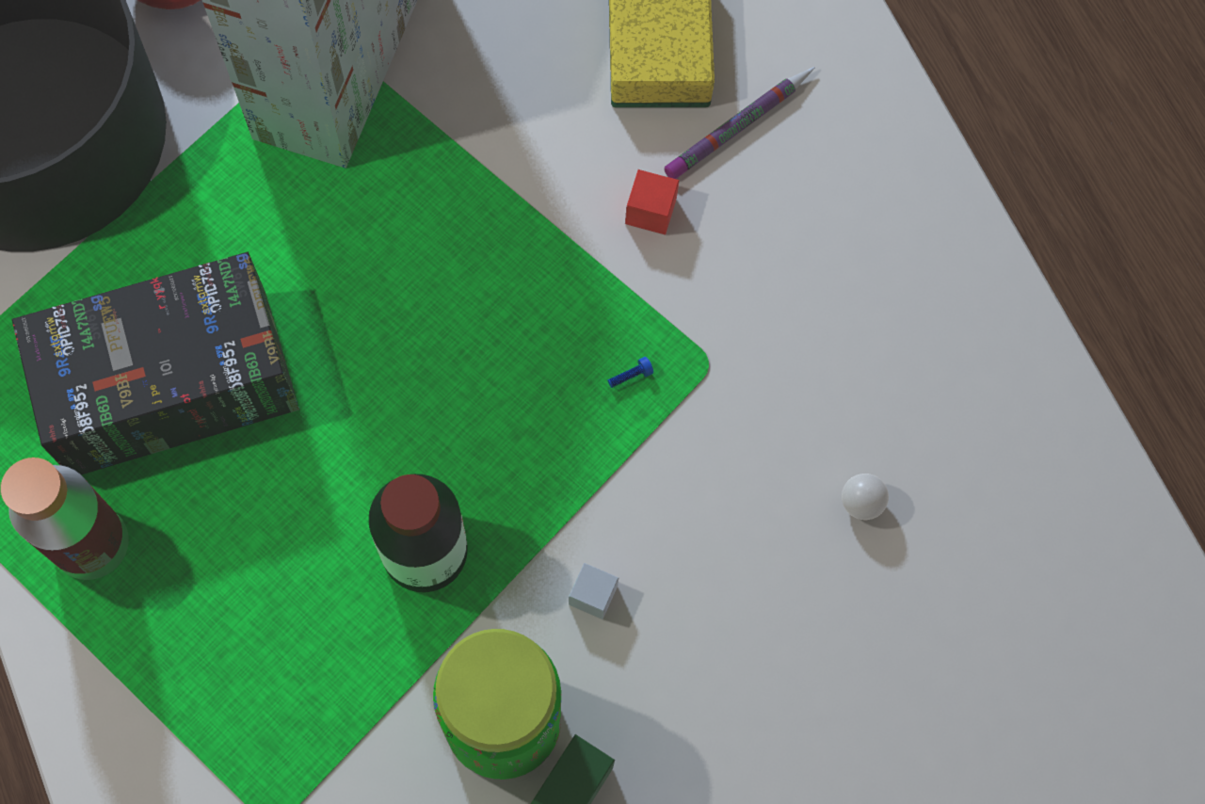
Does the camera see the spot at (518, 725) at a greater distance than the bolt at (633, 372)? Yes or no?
no
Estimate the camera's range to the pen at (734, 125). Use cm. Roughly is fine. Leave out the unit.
106
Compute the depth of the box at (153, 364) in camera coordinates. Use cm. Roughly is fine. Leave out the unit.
94
